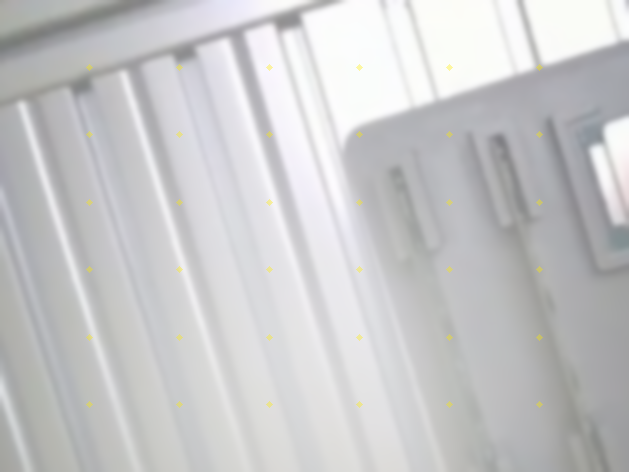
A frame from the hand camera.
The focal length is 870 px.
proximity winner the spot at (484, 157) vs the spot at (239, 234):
The spot at (484, 157).
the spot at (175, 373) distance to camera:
34 centimetres.
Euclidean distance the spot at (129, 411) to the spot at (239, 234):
8 centimetres.
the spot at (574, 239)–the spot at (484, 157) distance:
5 centimetres.
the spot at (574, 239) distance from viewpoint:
30 centimetres.
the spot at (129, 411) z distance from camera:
34 centimetres.
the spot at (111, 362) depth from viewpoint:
34 centimetres.
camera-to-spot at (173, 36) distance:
33 centimetres.
